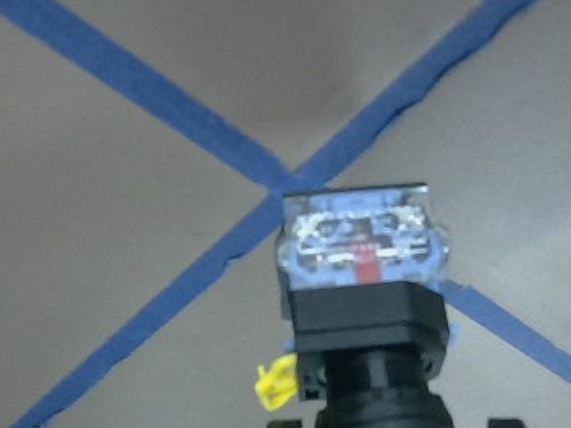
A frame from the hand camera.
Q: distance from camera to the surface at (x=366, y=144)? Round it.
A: Around 20 centimeters
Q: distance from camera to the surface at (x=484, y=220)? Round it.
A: Around 22 centimeters
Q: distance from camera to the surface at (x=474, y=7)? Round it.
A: Around 17 centimeters
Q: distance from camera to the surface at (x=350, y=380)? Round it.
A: Around 15 centimeters
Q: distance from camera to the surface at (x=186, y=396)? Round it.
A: Around 26 centimeters
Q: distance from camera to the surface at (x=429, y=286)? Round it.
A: Around 15 centimeters
